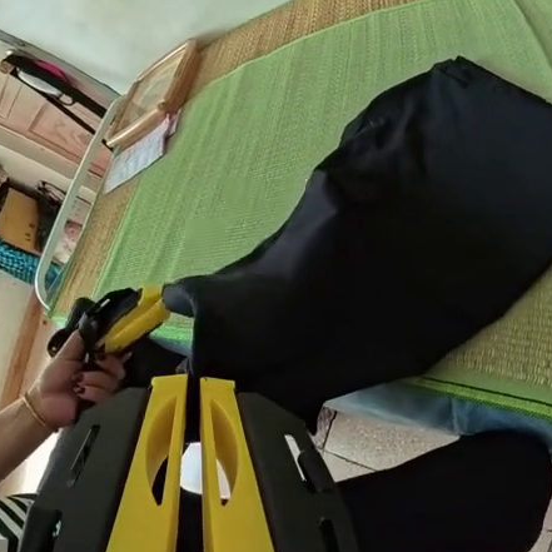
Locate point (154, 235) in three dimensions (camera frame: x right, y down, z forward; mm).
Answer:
(-296, -110, 860)

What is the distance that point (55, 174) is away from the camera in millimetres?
2300

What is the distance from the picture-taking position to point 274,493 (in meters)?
0.069

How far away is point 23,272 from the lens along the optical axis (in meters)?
2.674

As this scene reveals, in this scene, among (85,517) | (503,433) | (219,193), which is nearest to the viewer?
(85,517)

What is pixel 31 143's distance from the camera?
6.851 ft

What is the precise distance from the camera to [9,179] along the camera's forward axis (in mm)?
2327

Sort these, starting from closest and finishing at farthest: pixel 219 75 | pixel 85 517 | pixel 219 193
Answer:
1. pixel 85 517
2. pixel 219 193
3. pixel 219 75

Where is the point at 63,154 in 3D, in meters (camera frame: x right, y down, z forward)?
(-1.434, -0.972, 2.225)

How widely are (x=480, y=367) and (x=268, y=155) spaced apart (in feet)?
1.819

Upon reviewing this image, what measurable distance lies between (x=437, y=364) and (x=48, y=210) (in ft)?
9.658

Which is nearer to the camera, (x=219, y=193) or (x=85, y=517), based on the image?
(x=85, y=517)

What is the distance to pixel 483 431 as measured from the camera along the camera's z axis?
1.066ft

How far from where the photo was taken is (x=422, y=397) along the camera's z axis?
0.369m

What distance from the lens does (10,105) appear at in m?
1.665

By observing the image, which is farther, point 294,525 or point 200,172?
point 200,172

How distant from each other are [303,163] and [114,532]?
0.658 metres

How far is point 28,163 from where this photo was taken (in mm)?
2158

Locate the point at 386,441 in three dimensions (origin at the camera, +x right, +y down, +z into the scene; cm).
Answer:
(32.5, 42.9, 89.3)

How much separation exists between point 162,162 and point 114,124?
504mm

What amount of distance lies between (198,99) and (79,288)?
0.706 meters

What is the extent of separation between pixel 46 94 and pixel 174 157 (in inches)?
40.26

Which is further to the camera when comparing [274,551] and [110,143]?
[110,143]
